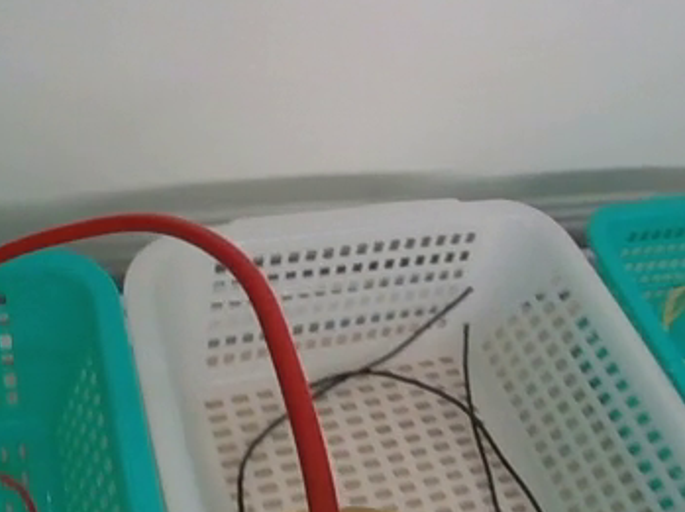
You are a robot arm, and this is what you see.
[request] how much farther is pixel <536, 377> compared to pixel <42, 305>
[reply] approx. 10.5 cm
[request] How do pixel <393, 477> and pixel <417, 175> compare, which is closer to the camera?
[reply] pixel <393, 477>
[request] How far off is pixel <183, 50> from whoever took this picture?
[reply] approx. 42.3 cm
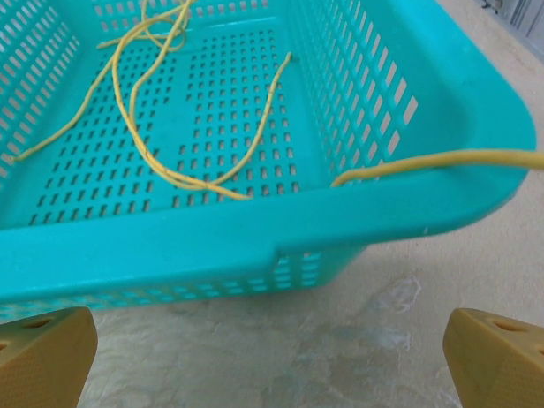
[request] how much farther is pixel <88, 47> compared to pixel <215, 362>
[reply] approx. 17.5 cm
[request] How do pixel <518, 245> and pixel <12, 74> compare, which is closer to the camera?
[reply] pixel <518, 245>
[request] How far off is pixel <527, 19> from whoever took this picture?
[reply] approx. 35.1 cm
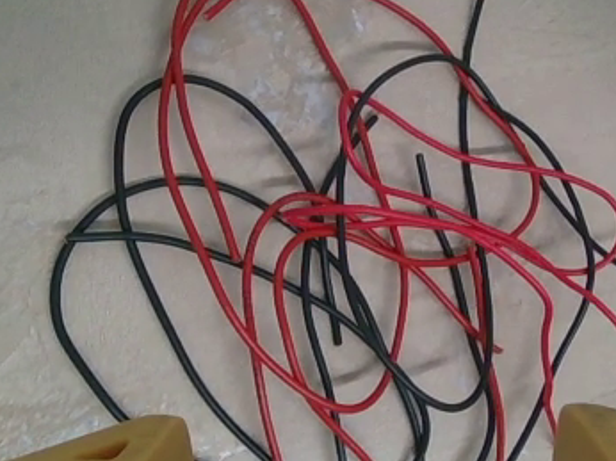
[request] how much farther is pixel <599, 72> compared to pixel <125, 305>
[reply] approx. 10.0 cm
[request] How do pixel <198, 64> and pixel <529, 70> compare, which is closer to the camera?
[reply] pixel <198, 64>
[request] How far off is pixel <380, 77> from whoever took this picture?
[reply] approx. 27.4 cm
